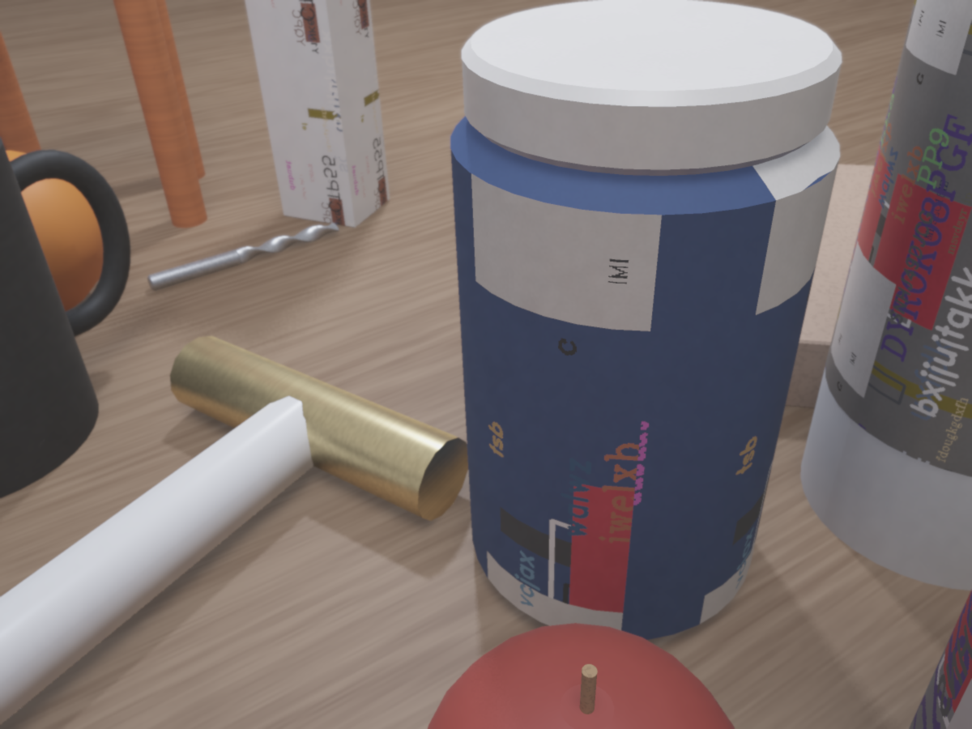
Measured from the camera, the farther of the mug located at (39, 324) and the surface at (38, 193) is the surface at (38, 193).
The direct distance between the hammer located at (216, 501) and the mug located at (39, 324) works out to 8.9 cm.
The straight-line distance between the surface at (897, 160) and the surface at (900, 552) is 10.8 cm.
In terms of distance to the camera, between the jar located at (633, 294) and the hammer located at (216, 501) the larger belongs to the hammer.
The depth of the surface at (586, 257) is 15.5 cm.
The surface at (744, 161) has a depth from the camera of 14.7 cm.
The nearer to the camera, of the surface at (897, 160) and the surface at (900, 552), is the surface at (897, 160).
